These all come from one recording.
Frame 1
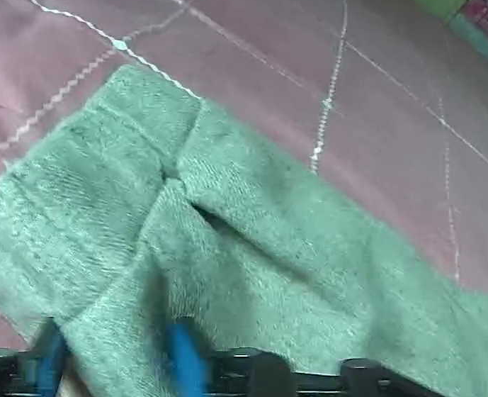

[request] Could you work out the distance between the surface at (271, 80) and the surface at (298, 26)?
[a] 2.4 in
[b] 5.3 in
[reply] b
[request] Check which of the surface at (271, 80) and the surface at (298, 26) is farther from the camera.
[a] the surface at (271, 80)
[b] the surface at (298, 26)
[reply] b
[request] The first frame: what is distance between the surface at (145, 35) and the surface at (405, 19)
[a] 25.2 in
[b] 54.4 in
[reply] a
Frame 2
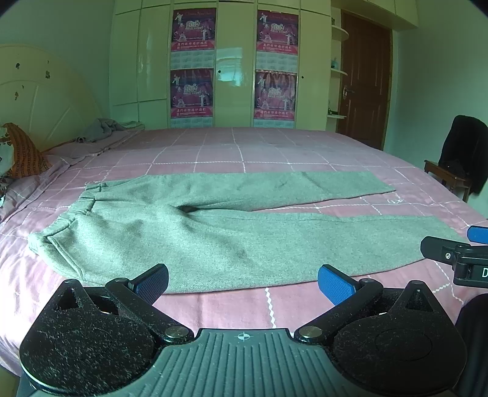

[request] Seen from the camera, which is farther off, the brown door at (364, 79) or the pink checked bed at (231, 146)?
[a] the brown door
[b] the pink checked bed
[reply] a
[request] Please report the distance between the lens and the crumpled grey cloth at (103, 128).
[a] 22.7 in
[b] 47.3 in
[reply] b
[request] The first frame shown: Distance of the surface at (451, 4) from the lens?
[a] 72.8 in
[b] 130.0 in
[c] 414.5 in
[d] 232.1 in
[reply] a
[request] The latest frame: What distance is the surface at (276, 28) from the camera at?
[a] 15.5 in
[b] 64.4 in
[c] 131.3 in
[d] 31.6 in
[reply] b
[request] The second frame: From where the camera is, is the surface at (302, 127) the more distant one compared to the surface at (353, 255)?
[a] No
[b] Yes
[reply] b
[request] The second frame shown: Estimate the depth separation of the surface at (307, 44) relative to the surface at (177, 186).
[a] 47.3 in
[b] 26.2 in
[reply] a
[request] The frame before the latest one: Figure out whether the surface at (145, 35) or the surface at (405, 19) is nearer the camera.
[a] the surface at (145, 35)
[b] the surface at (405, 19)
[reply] a
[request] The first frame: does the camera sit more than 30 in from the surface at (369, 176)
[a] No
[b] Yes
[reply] a
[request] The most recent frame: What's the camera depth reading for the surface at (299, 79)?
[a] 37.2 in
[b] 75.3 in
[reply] b
